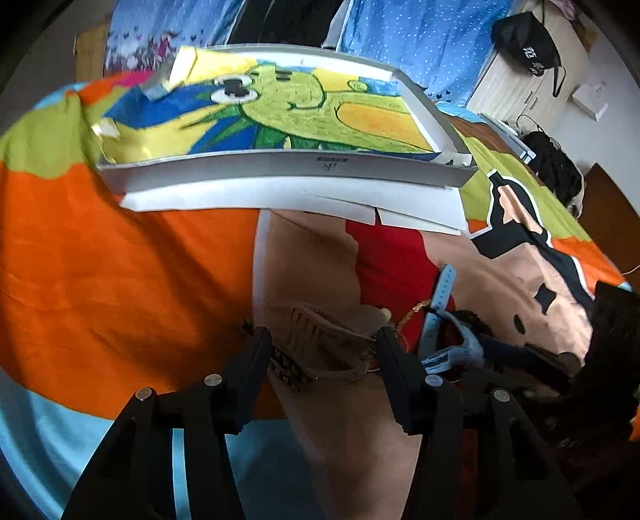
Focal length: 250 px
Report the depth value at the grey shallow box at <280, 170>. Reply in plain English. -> Its depth is about 17.0 cm.
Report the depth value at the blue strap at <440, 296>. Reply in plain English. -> Its depth is about 21.2 cm.
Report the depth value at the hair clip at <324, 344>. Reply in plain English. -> Its depth is about 13.3 cm.
